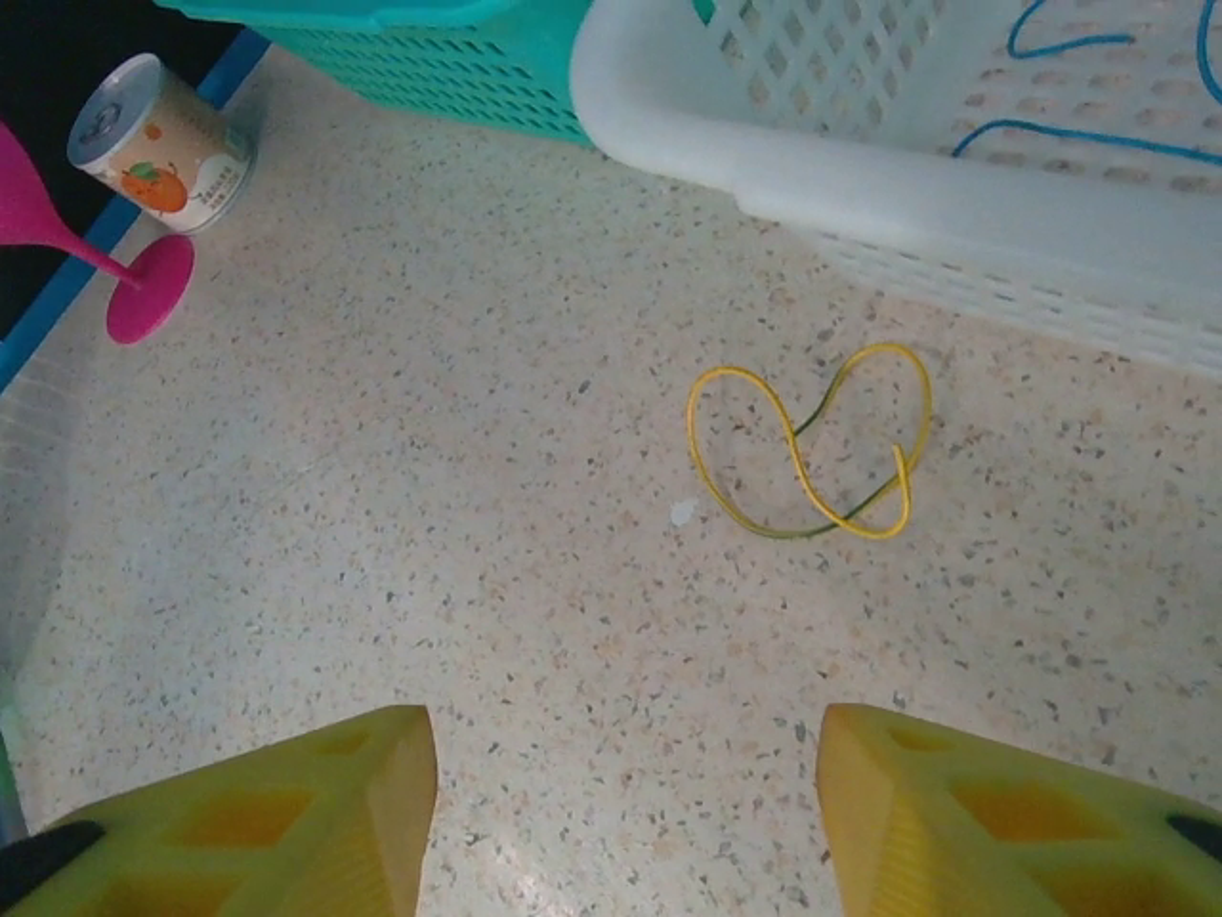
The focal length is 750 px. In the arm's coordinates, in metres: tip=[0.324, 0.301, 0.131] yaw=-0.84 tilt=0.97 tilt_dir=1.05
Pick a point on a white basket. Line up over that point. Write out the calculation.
White basket: pixel (860, 172)
Where the gripper would land: (818, 780)
Offset right in the image: about 0.040 m
Offset up in the image: about 0.088 m
Image right, in the arm's axes = (cos(yaw), sin(yaw)) = (cos(-0.84), sin(-0.84)) = (0.667, -0.745)
Image up, in the arm's axes = (-sin(yaw), cos(yaw)) = (0.745, 0.667)
Move = offset right * image right + offset up * image up = 0.040 * (0.667, -0.745) + 0.088 * (0.745, 0.667) = (0.092, 0.029) m
New position = tip + move = (0.324, 0.301) + (0.092, 0.029) = (0.416, 0.330) m
Distance to move = sqrt(0.092^2 + 0.029^2) = 0.096 m
Lined up before the move (within 0.02 m)? 0.096 >= 0.02, so no
